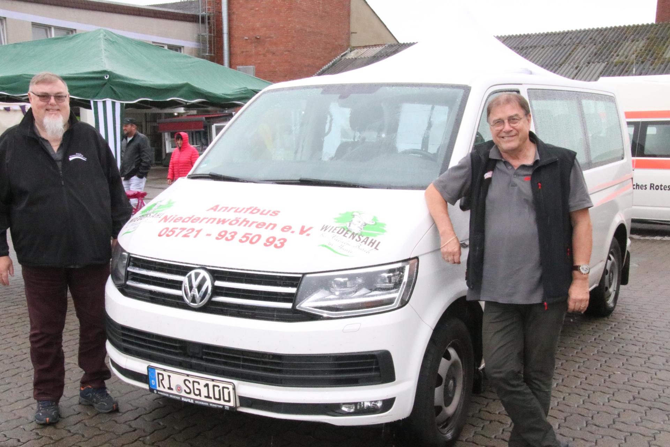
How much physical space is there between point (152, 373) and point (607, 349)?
12.7 feet

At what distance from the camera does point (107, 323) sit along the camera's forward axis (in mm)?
3533

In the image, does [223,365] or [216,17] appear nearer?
[223,365]

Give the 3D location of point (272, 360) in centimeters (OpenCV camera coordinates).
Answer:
(-29, 63, 289)

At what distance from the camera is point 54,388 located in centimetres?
389

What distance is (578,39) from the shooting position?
25391 mm

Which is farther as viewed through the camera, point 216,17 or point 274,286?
point 216,17

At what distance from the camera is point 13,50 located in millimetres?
9578

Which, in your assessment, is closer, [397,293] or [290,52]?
[397,293]

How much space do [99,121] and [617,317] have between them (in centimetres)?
659

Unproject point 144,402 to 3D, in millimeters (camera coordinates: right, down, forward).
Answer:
(-1251, 1173, 4141)

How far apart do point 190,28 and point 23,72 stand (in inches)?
881

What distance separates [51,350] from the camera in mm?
3857

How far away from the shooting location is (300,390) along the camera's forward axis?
2.87 m

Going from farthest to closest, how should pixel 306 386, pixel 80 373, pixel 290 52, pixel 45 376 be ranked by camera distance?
1. pixel 290 52
2. pixel 80 373
3. pixel 45 376
4. pixel 306 386

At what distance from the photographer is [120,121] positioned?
332 inches

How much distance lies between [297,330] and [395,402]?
57 cm

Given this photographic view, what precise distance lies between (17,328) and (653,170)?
1069 centimetres

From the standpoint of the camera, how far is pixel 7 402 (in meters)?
4.16

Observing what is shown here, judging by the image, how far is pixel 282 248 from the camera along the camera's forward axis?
2.99 metres

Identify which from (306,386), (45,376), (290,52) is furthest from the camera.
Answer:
(290,52)

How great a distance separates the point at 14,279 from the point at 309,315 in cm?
607

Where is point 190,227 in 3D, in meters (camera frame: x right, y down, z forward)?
(-0.76, 0.02, 3.30)
